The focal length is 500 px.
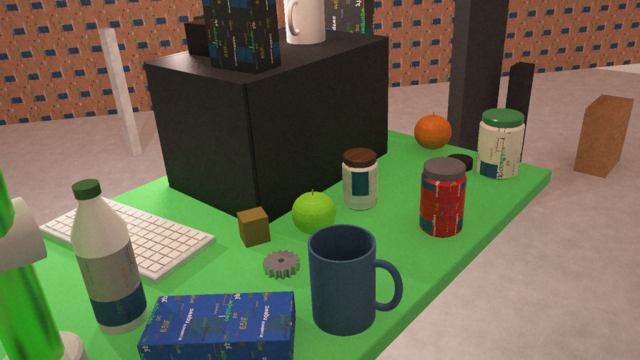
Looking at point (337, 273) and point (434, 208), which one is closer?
point (337, 273)

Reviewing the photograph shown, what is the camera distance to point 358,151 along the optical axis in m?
0.895

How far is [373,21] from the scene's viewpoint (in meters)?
1.153

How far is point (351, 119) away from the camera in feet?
3.253

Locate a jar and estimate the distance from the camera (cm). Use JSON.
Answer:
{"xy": [442, 196], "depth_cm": 78.0}

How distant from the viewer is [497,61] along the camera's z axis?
2.200 metres

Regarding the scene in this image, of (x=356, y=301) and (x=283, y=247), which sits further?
(x=283, y=247)

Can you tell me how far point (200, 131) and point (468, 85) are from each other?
1.458 m

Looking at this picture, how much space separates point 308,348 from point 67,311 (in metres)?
0.349

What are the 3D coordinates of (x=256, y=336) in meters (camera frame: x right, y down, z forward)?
(-0.074, 0.181, 0.585)

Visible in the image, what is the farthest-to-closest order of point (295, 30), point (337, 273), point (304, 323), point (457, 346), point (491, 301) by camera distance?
point (491, 301), point (457, 346), point (295, 30), point (304, 323), point (337, 273)

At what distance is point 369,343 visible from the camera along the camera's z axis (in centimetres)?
62.1

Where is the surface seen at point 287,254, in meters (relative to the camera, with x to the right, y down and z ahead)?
(-0.050, 0.114, 0.773)

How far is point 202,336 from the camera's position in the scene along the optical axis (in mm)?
588

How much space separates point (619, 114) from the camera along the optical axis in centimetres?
251.3

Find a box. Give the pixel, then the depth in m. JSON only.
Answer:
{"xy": [221, 327], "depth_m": 0.600}

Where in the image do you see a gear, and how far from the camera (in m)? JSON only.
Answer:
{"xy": [281, 264], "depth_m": 0.751}

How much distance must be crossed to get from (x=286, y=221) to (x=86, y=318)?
34.7 centimetres

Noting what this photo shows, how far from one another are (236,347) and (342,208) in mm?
390

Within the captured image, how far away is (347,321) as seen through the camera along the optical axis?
24.53 inches
